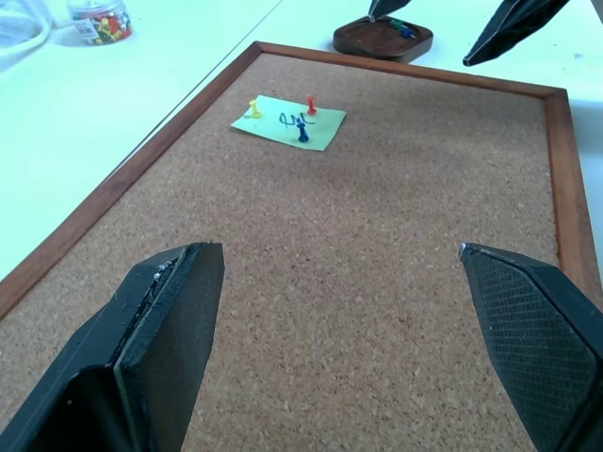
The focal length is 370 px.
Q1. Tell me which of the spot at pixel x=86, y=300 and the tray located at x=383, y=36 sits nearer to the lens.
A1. The spot at pixel x=86, y=300 is the nearer one.

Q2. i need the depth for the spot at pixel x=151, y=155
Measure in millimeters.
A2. Roughly 269 mm from the viewpoint.

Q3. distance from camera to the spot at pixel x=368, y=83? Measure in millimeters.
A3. Maybe 334 mm.

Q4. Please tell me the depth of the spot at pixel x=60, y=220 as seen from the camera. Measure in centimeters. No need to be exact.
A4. About 24 cm.

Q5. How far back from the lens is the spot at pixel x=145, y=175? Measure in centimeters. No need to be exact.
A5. That's 26 cm.

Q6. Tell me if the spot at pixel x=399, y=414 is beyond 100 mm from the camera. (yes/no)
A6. Yes

